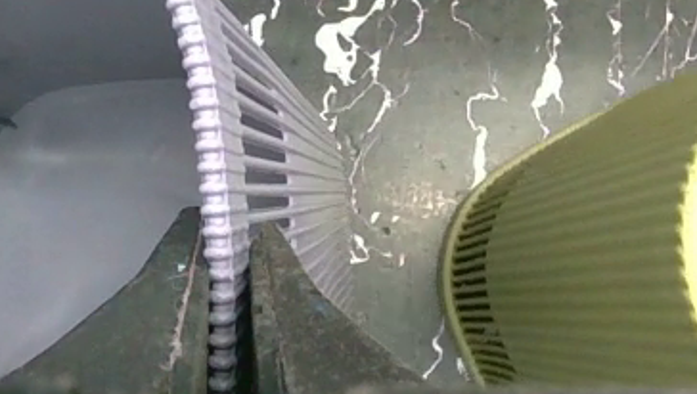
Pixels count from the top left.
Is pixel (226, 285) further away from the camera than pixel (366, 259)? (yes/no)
No

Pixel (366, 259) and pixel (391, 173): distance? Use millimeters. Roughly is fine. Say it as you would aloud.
Fifty-two millimetres

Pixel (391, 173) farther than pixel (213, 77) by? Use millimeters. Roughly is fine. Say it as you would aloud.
Three hundred seventy-seven millimetres

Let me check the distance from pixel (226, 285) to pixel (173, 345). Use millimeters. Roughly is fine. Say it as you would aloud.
Twenty-eight millimetres

